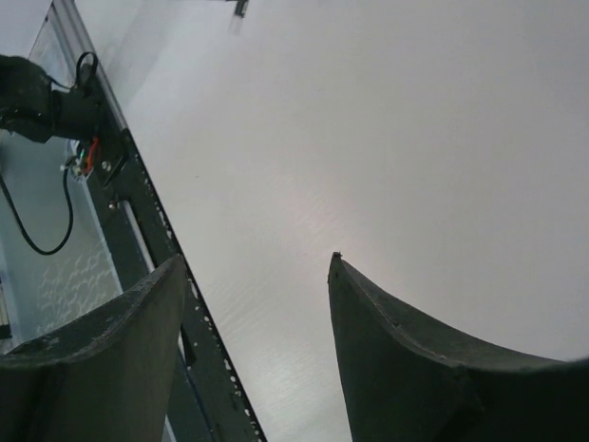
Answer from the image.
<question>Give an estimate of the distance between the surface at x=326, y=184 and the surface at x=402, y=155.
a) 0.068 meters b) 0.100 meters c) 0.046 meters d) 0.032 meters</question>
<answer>a) 0.068 meters</answer>
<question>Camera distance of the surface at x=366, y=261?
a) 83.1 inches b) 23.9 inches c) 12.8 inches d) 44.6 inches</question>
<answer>c) 12.8 inches</answer>
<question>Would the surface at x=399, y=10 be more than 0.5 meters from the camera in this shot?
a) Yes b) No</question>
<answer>b) No</answer>
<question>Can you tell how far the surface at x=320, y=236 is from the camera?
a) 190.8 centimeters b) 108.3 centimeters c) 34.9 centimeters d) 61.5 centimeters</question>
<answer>c) 34.9 centimeters</answer>
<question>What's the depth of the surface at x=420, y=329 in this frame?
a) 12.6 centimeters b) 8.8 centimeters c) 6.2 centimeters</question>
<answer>b) 8.8 centimeters</answer>
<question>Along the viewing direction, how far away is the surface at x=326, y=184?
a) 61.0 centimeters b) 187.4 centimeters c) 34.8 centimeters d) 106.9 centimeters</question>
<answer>c) 34.8 centimeters</answer>
